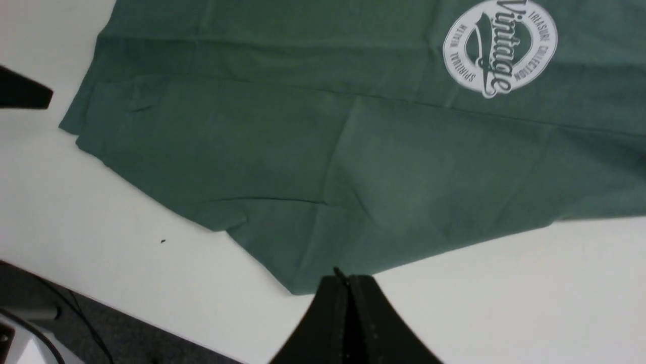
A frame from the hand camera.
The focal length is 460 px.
how far away is the spot at pixel (536, 34) from the camera in this shot
Answer in centimeters. Roughly is fine. Digits only.
=> 36
how far away is the spot at pixel (120, 146) from the camera in this shot
Answer in centimeters. Roughly is fine. Digits only.
=> 50
how far away is the spot at pixel (82, 92) from the camera in this shot
Answer in centimeters. Roughly is fine. Digits only.
=> 55
how far away is the spot at pixel (292, 126) from the camera in this shot
Answer in centimeters. Roughly is fine. Digits only.
=> 42
how far away is the spot at pixel (142, 73) from the camera in this shot
Answer in centimeters. Roughly is fine. Digits only.
=> 53
how far away is the spot at pixel (94, 104) from the camera in this shot
Answer in centimeters. Roughly is fine. Digits only.
=> 54
What is the depth value of the spot at pixel (575, 61) in centimeters? Roughly is fine. Digits only.
=> 34
how far the spot at pixel (82, 92) from the spot at pixel (142, 73)
Answer in centimeters. Roughly is fine. Digits only.
=> 9
